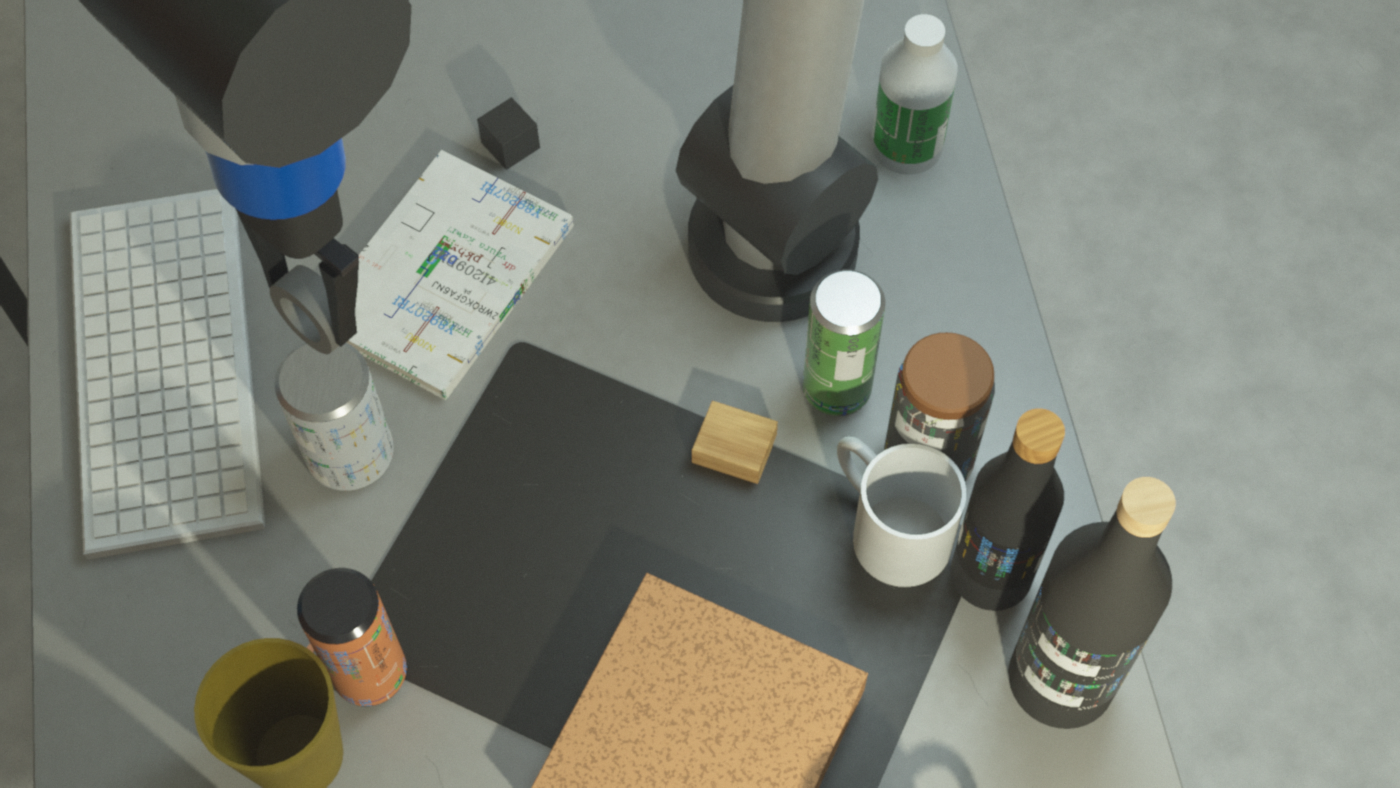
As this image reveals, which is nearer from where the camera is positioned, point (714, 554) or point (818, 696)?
point (818, 696)

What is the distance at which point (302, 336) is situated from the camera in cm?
107.2

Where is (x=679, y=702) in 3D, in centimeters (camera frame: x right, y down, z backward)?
(-1.4, 21.0, -128.8)

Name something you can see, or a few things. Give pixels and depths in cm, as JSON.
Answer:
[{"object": "can", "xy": [352, 636], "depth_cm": 121.3}]

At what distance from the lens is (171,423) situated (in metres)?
1.416

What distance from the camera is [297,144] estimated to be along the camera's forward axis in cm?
83.8

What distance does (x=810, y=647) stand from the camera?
4.285 feet

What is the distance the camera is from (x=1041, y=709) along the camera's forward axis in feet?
4.269

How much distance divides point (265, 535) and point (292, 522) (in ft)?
0.071

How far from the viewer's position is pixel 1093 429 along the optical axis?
212.5cm

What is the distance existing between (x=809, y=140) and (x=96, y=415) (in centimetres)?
57.3

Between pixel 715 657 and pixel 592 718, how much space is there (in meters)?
0.094

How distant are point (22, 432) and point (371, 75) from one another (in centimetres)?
144.0

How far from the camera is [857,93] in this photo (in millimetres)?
1574

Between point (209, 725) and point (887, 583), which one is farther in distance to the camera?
point (887, 583)

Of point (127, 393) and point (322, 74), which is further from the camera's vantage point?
point (127, 393)

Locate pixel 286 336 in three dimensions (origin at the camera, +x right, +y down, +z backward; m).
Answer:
(-0.322, -0.045, -1.469)

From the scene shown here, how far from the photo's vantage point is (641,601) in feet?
4.338
